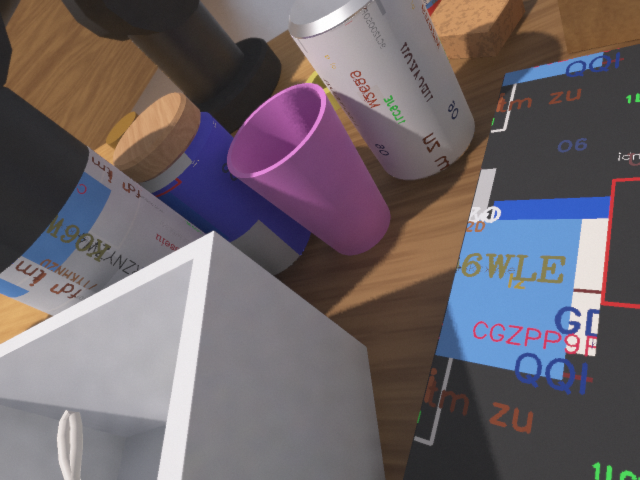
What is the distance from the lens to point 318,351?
189 millimetres

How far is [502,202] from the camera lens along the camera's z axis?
220 millimetres

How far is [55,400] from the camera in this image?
0.245 meters

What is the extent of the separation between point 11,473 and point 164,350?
0.409 ft

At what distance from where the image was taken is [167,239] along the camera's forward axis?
0.691 ft

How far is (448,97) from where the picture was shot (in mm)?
243

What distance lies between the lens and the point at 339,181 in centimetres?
22.9

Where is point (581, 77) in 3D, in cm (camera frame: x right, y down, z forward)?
(14.3, -8.9, 23.5)

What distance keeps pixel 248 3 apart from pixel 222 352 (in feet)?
10.302

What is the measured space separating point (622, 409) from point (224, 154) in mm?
215

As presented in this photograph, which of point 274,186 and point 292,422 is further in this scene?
point 274,186

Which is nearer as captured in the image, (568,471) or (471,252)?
(568,471)

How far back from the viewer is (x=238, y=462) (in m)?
0.123

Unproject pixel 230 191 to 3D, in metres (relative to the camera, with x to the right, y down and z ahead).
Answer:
(-0.052, -0.028, 0.251)

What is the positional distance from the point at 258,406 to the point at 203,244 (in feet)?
0.196

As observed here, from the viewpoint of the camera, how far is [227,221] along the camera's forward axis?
0.852 ft

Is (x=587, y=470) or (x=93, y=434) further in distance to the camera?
(x=93, y=434)
